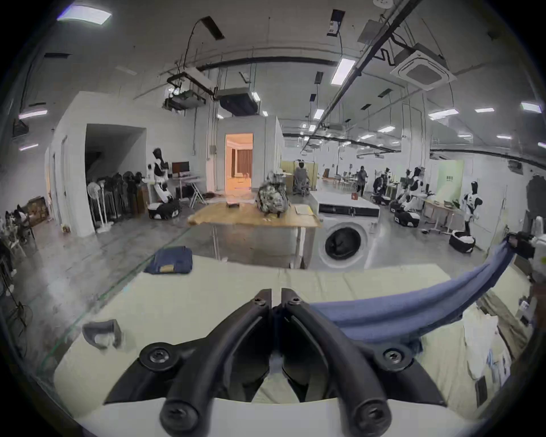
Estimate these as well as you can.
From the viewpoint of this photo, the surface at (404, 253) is 2.189 metres away.
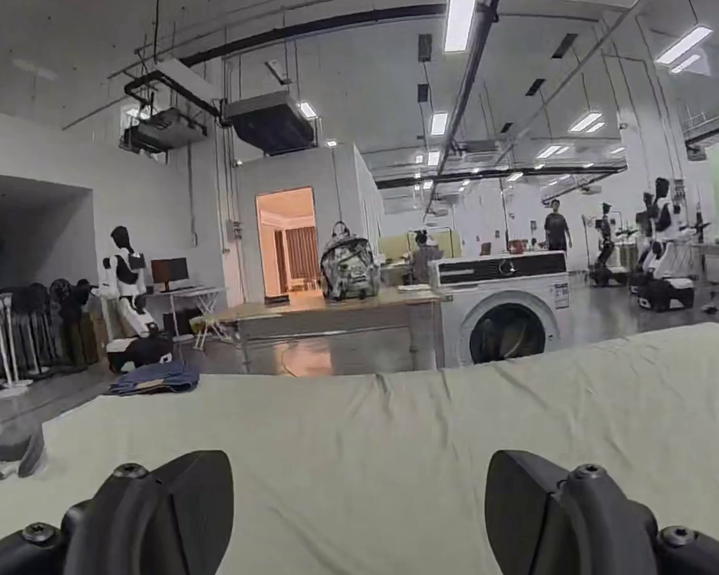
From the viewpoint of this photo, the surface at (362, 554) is 0.329 metres away.
